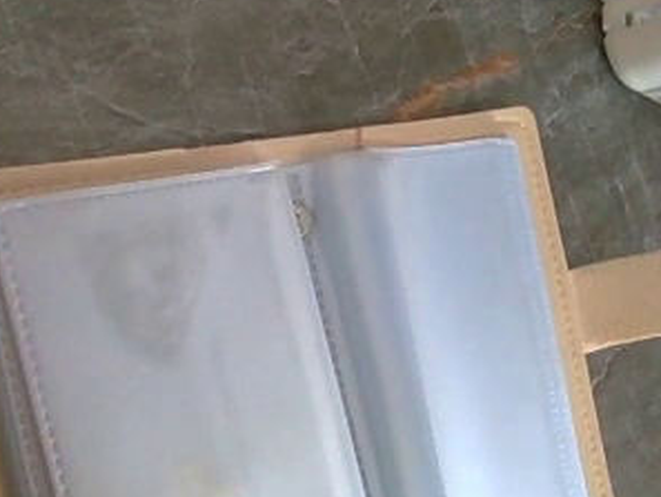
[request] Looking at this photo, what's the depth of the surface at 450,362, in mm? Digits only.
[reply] 179
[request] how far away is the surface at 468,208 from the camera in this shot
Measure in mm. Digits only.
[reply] 191
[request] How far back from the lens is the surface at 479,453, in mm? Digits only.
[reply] 182
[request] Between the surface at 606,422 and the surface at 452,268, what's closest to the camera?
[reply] surface at 452,268
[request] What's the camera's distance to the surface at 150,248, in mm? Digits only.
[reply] 129
